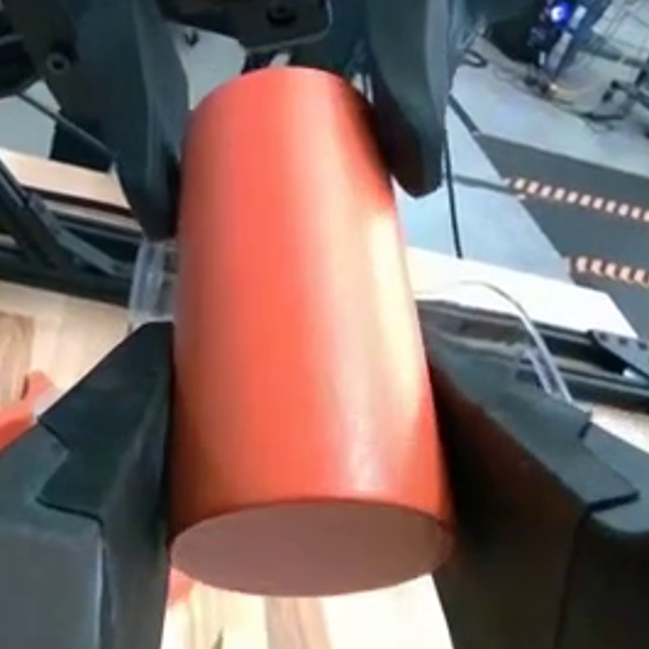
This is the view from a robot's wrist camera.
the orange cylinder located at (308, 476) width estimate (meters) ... 0.027
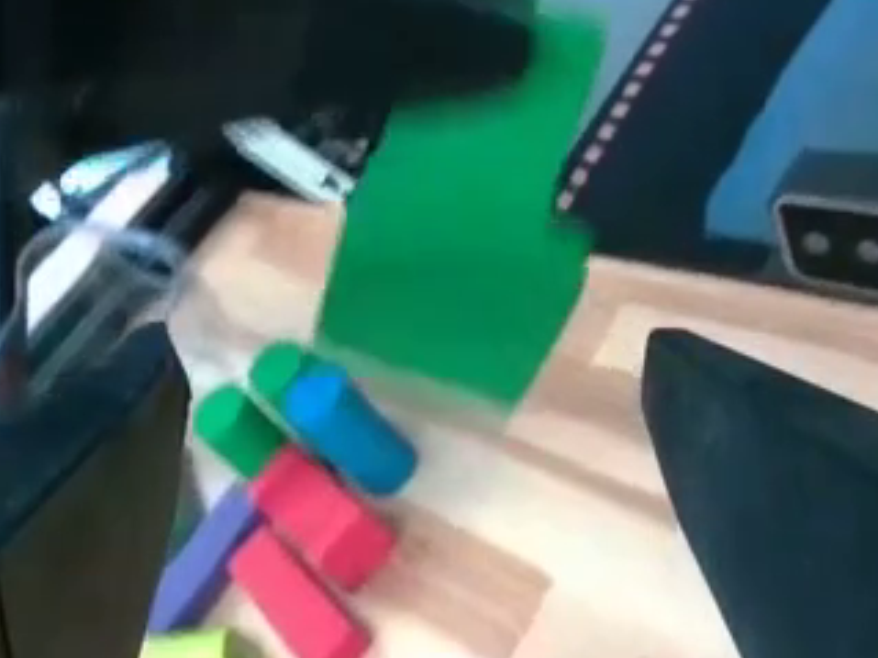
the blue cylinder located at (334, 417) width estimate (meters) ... 0.030
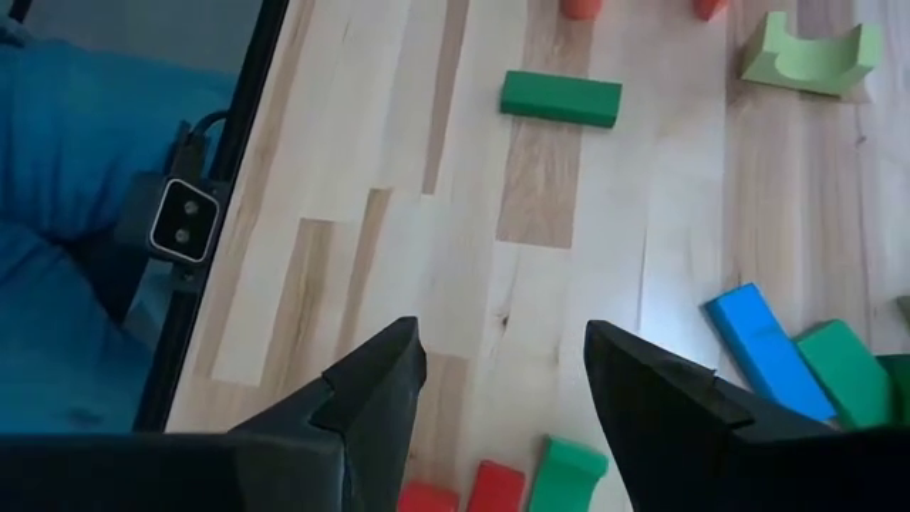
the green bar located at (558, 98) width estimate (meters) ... 0.027
